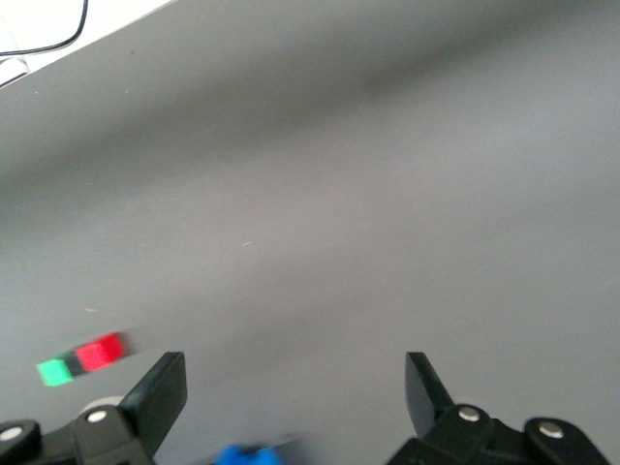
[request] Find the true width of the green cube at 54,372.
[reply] about 40 millimetres
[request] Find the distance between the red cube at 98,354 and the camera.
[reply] about 519 millimetres
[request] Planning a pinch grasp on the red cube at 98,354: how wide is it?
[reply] about 38 millimetres
